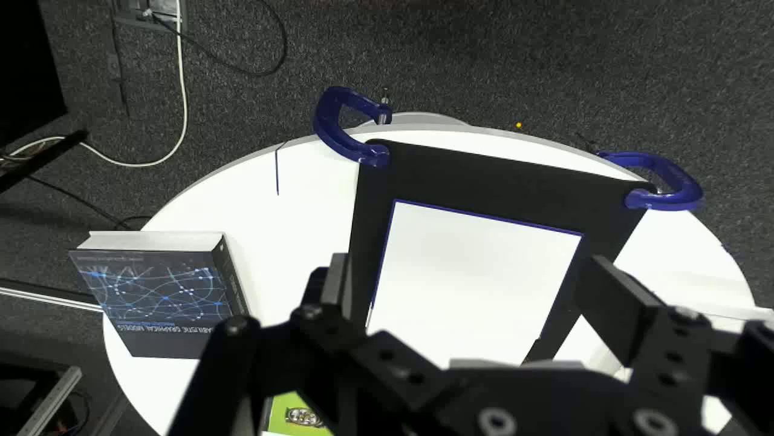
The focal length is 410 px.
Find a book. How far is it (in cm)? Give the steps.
Pixel: (159, 277)
Endpoints: (93, 294), (243, 294)
Size in the image = 243 - 93 = 150 px
True size ≈ 21.8 cm
Depth = focal length × true size / size in the image = 410 × 21.8 / 150 = 59.6 cm
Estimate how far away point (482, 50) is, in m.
1.11
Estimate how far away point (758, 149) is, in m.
1.22
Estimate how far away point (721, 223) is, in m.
1.37
